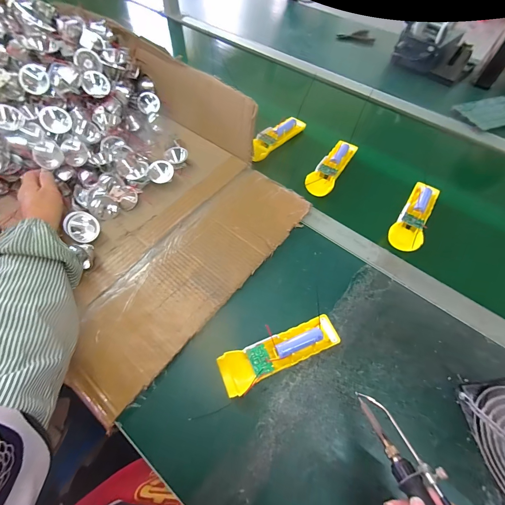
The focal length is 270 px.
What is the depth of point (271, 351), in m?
0.333
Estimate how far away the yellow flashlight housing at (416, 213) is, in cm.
47.0
